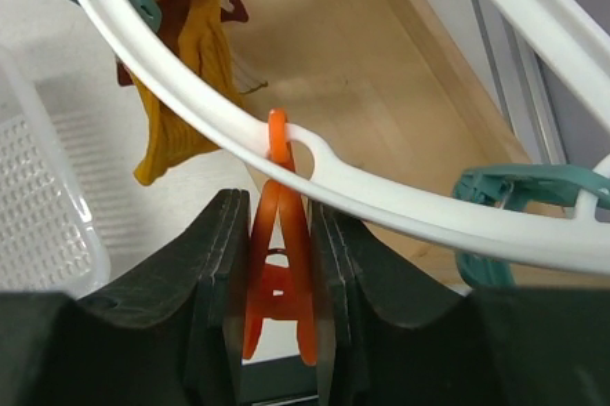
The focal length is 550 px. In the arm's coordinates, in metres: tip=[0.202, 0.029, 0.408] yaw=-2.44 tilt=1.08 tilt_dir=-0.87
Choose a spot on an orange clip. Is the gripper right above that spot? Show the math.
Orange clip: pixel (291, 305)
Where the gripper would land: (271, 196)
Error right in the picture ≈ 0.006 m
Error up in the picture ≈ -0.027 m
Picture right, in the arm's axes = (cos(yaw), sin(yaw)) = (cos(-2.44), sin(-2.44)) = (-0.764, -0.645)
Picture up, in the arm's axes = (-sin(yaw), cos(yaw)) = (0.645, -0.764)
Move = error right × picture right + error up × picture up = 0.006 × (-0.764, -0.645) + (-0.027) × (0.645, -0.764) = (-0.022, 0.017) m
Target = tip + move = (0.202, 0.029) + (-0.022, 0.017) = (0.180, 0.046) m
Length of the move = √((-0.022)² + 0.017²) = 0.028 m
Lined up (within 0.02 m)? 0.028 ≥ 0.02, so no
